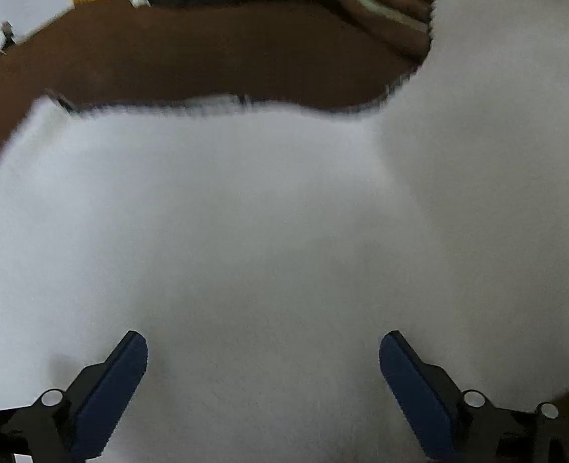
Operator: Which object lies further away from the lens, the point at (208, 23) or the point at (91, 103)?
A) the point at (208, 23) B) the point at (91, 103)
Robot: A
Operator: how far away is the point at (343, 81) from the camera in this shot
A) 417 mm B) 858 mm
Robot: A
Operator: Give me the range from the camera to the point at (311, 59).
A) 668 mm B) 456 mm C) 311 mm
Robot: B
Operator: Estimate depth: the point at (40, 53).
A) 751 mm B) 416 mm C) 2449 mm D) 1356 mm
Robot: B
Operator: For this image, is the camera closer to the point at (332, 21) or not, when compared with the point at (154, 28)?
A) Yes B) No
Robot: B
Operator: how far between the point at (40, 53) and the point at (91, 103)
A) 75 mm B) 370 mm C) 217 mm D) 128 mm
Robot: B
